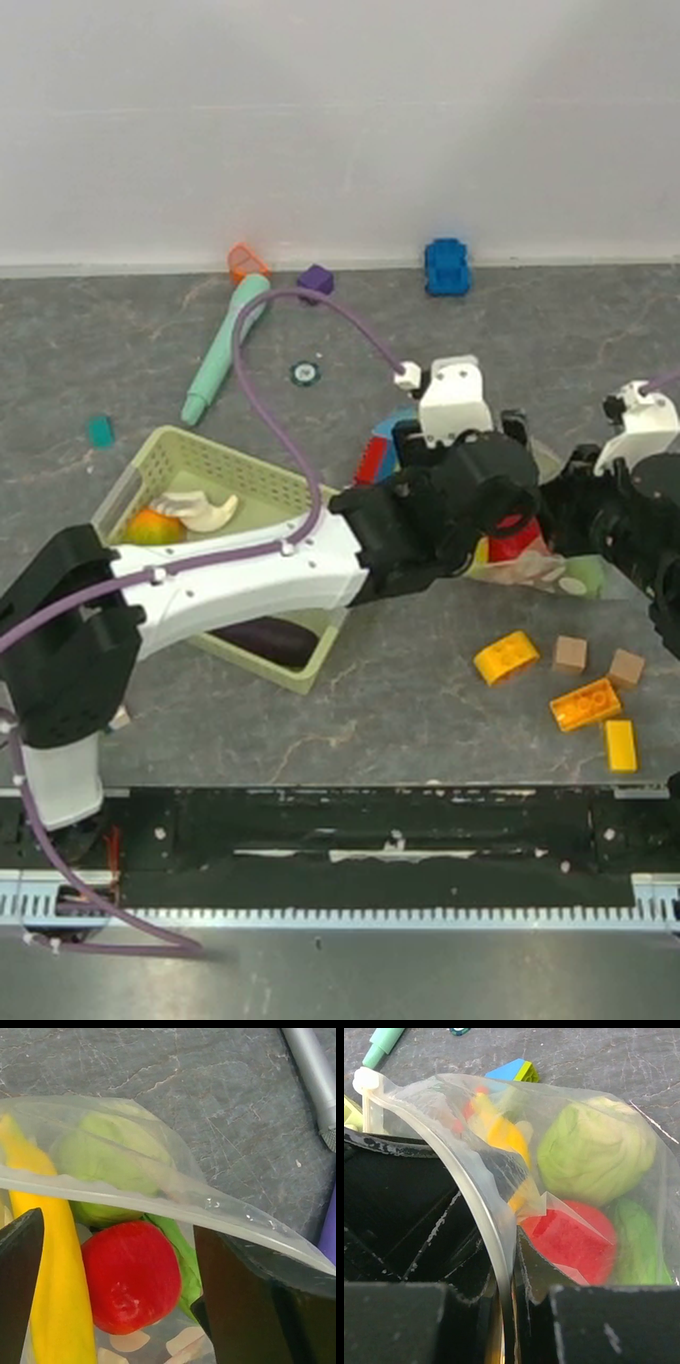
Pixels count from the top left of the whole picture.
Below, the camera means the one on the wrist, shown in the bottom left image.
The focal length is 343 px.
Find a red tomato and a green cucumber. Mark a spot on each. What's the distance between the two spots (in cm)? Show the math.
Red tomato: pixel (132, 1273), depth ≈ 22.0 cm
Green cucumber: pixel (180, 1257), depth ≈ 25.9 cm
Difference across the image ≈ 3.7 cm
Depth difference = 25.9 - 22.0 = 3.9 cm
Distance = √(difference across the image² + depth difference²) = √(3.7² + 3.9²) = 5.4 cm
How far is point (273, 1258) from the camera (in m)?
0.09
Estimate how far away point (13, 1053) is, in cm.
32.4
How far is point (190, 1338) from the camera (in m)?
0.31
